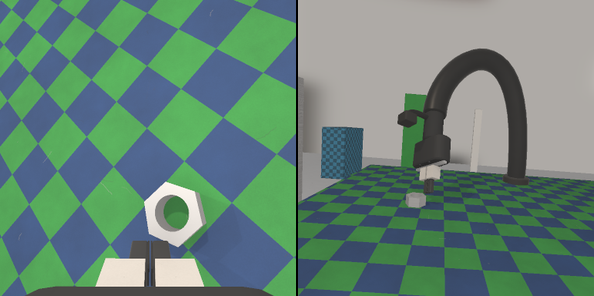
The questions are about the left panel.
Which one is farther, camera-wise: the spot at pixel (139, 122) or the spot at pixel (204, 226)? The spot at pixel (139, 122)
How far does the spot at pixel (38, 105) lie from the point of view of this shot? 0.262 m
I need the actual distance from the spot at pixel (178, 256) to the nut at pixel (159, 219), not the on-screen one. 0.032 m
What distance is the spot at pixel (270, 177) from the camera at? 0.149 m
